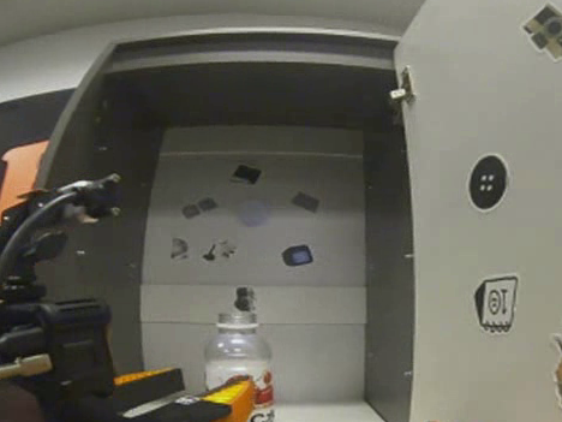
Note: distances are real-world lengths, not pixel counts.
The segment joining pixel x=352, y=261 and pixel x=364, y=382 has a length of 24.9 cm.
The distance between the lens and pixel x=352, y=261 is 66.2 cm.
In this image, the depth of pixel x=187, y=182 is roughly 68.9 cm.
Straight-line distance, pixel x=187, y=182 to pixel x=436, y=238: 50.0 cm.
